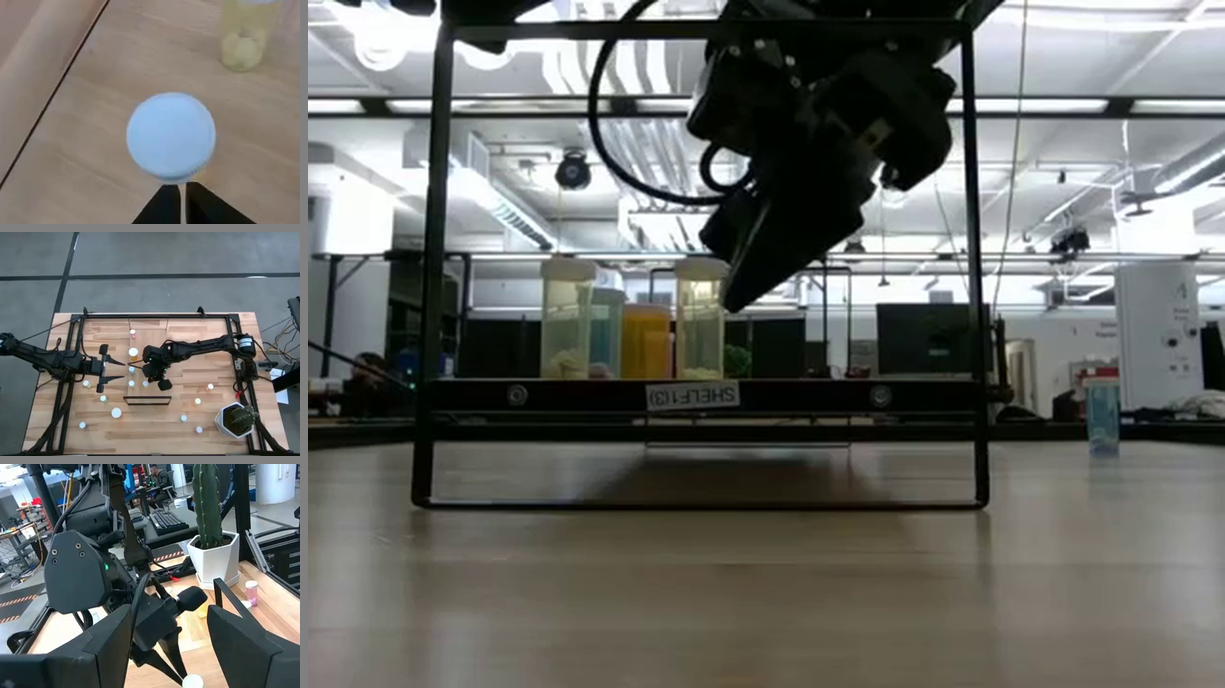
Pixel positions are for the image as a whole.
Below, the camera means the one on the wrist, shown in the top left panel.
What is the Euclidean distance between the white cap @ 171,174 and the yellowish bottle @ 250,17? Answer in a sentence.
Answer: The estimated distance from the yellowish bottle @ 250,17 to the white cap @ 171,174 is 6.9 cm.
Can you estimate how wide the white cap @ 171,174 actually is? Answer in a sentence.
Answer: In reality, the white cap @ 171,174 is 2.7 cm wide.
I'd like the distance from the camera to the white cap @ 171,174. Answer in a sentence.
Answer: The white cap @ 171,174 sits 9.3 cm from the camera.
